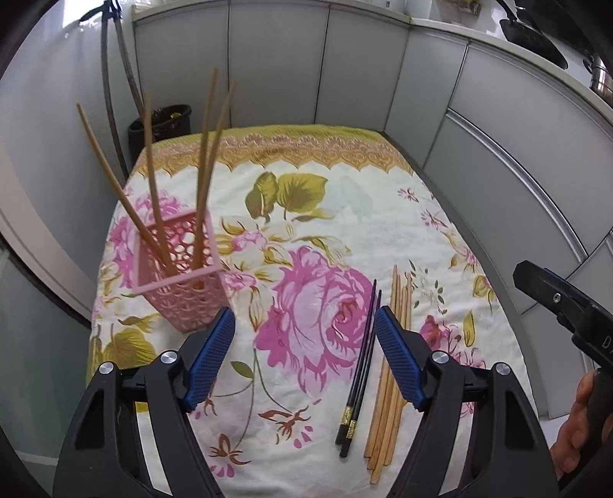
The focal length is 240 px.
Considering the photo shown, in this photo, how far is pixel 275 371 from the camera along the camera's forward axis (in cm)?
21.4

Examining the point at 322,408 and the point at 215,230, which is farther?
the point at 215,230

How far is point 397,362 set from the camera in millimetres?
85

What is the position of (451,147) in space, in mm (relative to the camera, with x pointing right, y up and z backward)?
(563, 403, -728)

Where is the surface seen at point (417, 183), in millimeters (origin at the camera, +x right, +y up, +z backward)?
(231, 141, -441)

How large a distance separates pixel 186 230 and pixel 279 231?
14.0 centimetres

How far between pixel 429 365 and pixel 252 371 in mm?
189

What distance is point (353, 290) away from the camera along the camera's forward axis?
282 mm

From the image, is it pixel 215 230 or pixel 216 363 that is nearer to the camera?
pixel 216 363

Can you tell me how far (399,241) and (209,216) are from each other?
26.7 centimetres

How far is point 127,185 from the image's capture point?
0.353 m

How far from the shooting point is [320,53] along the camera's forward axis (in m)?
0.751

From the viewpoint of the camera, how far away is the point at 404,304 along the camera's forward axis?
0.892 feet

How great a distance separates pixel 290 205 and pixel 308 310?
17.0cm

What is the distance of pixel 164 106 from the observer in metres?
0.751

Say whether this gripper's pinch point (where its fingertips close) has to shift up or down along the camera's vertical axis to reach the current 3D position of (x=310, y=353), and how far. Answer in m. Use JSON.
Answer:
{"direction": "down", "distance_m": 0.072}

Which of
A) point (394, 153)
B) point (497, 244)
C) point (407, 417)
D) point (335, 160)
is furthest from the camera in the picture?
point (497, 244)

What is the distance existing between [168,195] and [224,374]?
29.3cm

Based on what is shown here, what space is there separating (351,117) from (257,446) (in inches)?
50.21

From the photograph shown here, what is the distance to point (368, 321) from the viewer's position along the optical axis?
10.06 inches

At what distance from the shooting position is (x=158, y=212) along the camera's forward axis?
18.2cm

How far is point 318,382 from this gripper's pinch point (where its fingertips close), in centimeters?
12.6

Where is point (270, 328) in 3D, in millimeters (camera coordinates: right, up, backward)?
(-39, -83, -242)

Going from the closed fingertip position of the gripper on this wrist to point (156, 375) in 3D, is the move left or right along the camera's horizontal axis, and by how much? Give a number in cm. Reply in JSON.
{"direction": "left", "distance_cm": 5.1}

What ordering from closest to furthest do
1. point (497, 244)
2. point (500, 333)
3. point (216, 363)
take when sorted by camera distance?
point (216, 363) < point (500, 333) < point (497, 244)

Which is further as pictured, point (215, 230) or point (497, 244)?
point (497, 244)

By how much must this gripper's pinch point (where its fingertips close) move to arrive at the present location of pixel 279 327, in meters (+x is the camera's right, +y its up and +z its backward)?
(-0.029, -0.047, -0.113)
